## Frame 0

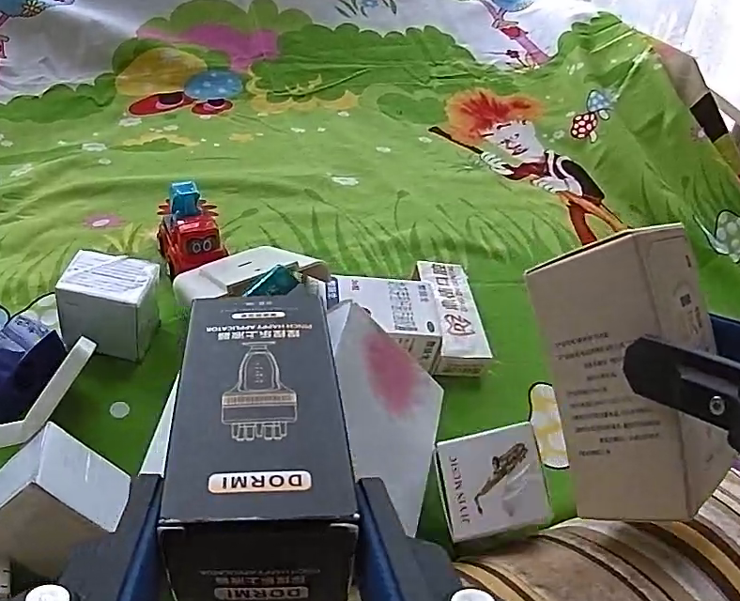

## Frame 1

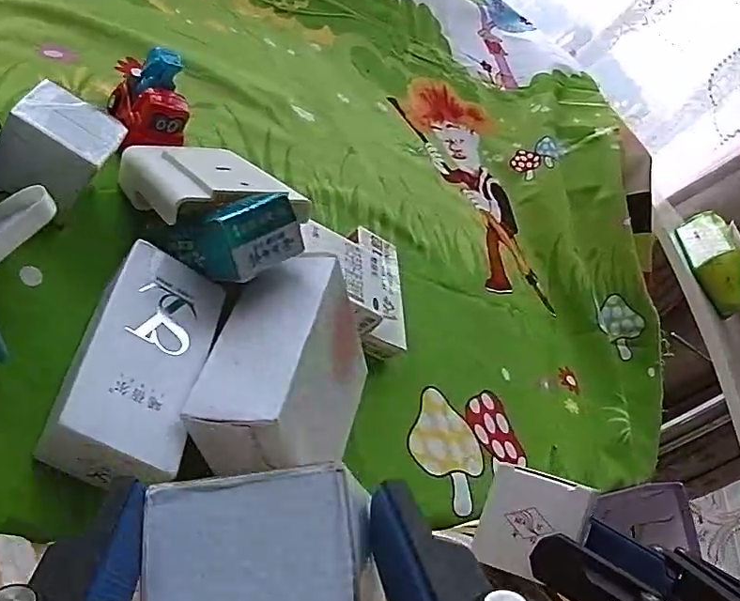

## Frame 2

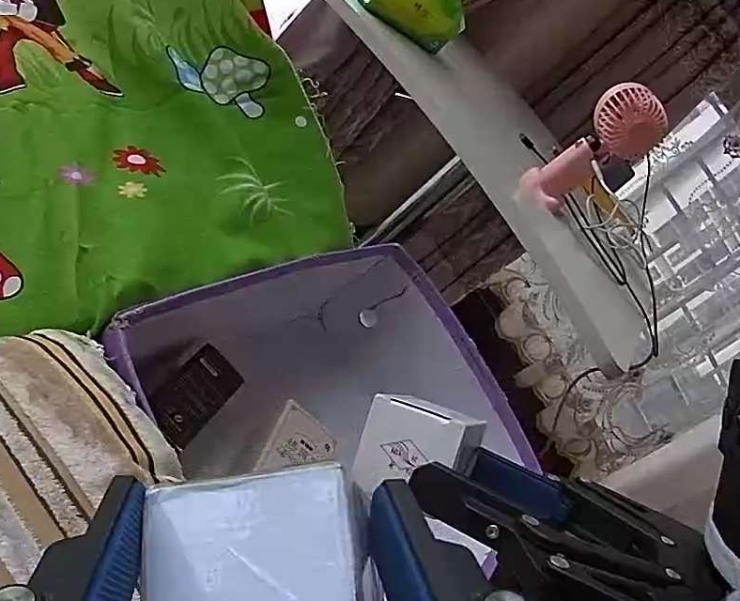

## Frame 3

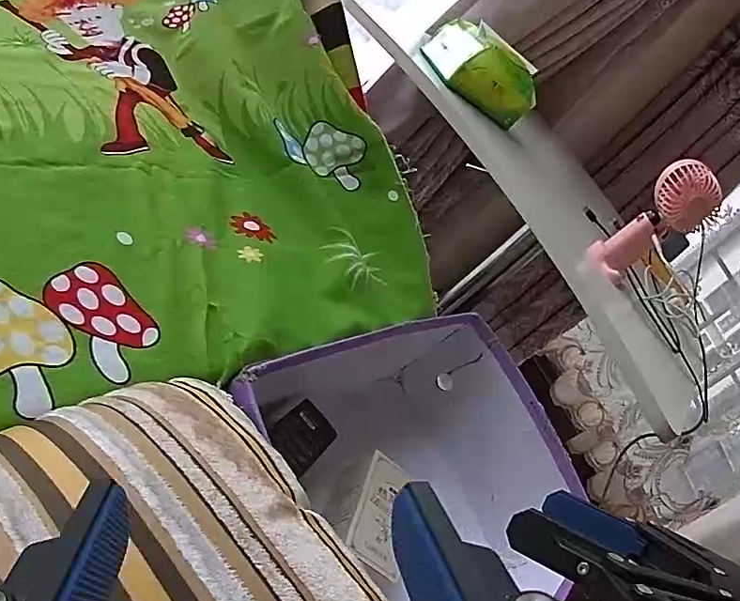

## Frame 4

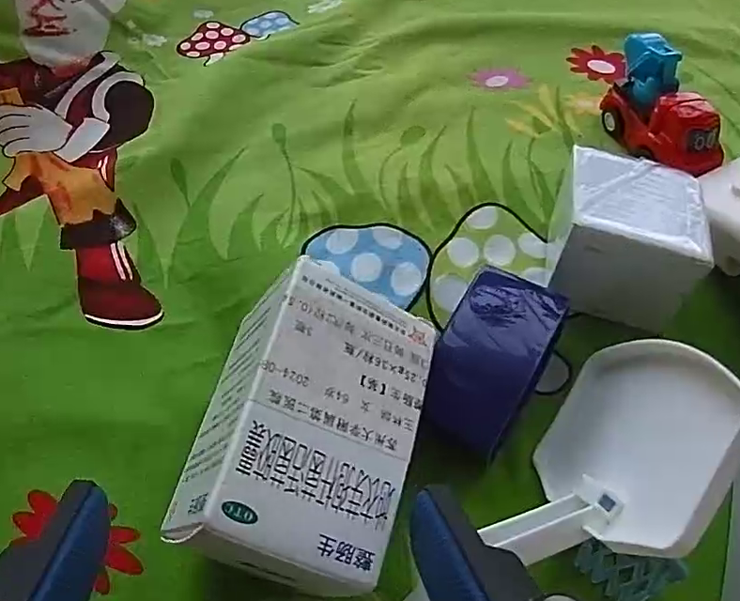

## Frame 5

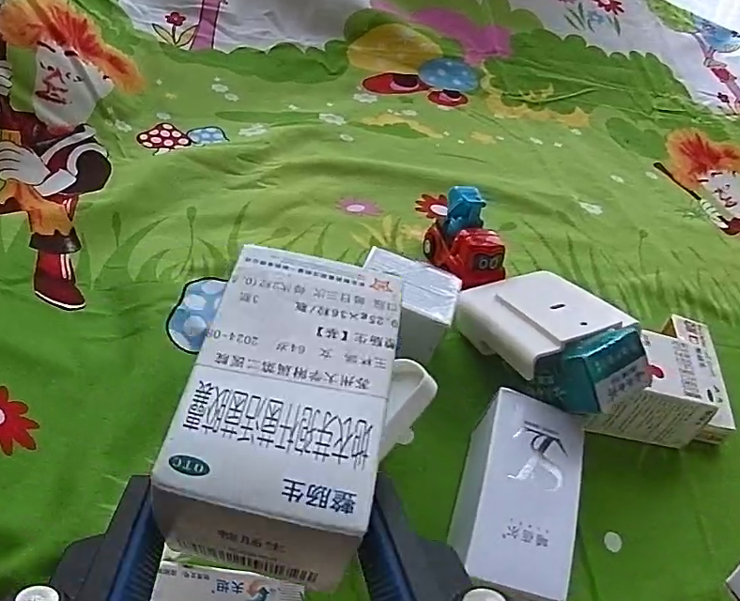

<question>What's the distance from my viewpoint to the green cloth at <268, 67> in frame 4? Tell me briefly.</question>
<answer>Its depth is about 25.1 cm.</answer>
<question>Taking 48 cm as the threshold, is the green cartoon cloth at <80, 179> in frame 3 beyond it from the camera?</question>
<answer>no</answer>
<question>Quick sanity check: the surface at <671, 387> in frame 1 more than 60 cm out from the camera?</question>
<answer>yes</answer>
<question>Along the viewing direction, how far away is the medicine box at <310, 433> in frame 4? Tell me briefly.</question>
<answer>It's roughly 11.4 cm from the lens.</answer>
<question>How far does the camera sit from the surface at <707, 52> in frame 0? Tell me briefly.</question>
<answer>Roughly 81.1 cm from the viewpoint.</answer>
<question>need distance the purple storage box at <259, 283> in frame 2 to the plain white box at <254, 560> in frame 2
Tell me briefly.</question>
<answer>Straight line: 27.2 cm.</answer>
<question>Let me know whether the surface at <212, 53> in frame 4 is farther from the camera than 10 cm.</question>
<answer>yes</answer>
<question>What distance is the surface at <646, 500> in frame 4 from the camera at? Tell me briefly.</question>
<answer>Its depth is about 10.9 cm.</answer>
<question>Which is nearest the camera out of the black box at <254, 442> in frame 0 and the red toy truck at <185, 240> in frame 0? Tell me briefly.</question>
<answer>The black box.</answer>
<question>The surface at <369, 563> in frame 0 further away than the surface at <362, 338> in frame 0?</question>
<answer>no</answer>
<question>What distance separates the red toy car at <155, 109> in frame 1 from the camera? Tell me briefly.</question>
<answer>25.6 cm.</answer>
